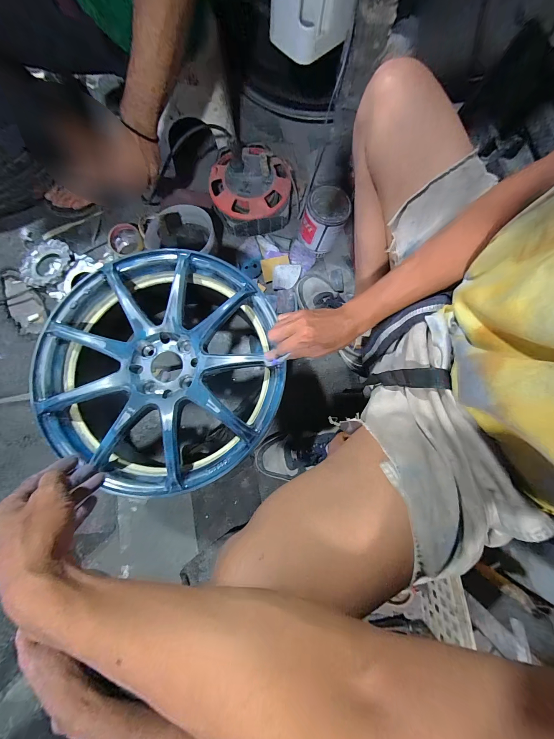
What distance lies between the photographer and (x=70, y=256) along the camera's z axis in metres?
0.706

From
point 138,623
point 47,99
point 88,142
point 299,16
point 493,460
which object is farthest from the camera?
point 88,142

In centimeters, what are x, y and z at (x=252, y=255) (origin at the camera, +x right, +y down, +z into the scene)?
(-6.2, -29.7, 73.2)

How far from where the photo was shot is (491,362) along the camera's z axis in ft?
0.761

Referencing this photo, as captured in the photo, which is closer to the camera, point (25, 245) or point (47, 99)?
point (47, 99)

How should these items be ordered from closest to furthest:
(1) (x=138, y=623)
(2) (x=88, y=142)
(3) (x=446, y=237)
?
1. (1) (x=138, y=623)
2. (3) (x=446, y=237)
3. (2) (x=88, y=142)

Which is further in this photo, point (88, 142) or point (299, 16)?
point (88, 142)

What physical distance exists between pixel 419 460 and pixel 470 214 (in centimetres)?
28.9

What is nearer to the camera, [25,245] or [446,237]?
[446,237]

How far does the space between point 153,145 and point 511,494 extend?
0.753 metres

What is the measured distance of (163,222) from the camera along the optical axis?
0.685 meters

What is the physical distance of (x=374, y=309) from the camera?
409 mm

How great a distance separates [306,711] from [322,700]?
10mm

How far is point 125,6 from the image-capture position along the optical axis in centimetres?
44.3

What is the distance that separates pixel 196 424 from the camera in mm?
670

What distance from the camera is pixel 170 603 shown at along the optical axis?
0.623ft

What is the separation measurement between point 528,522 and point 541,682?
0.208 meters

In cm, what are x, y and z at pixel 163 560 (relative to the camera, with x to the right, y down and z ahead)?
(-25.2, 42.3, 62.3)

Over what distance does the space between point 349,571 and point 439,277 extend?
0.344 meters

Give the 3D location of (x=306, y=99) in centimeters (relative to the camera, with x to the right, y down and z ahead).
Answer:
(8.0, -74.6, 77.9)

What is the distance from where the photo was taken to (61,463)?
1.067 ft

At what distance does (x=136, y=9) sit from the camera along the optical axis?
1.258 ft

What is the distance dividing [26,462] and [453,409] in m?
0.846
